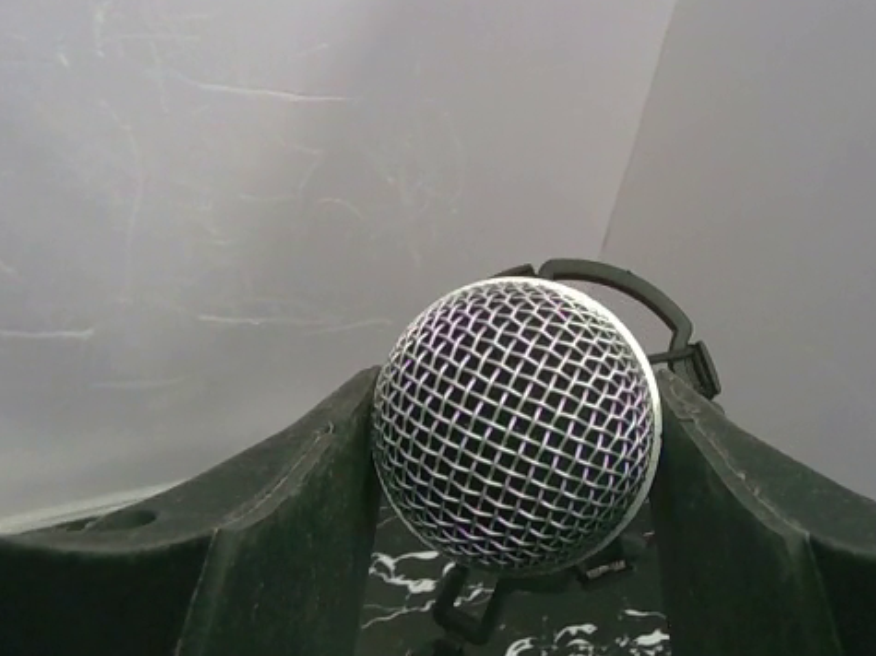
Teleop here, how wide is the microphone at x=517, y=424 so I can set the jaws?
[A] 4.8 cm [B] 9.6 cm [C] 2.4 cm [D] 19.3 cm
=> A
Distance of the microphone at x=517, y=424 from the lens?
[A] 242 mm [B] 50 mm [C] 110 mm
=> C
